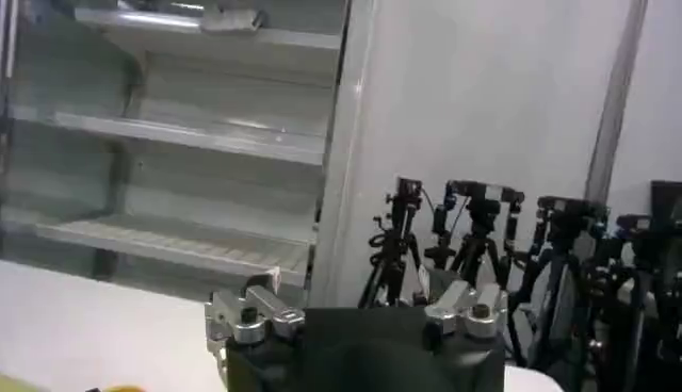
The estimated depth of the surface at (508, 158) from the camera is 153 cm.
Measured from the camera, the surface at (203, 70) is 145 cm away.
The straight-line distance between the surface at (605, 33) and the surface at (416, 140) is 90 cm.
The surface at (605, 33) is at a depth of 147 cm.
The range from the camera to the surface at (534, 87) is 150 cm.
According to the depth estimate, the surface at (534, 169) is 153 cm from the camera.
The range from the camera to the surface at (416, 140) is 154 cm.
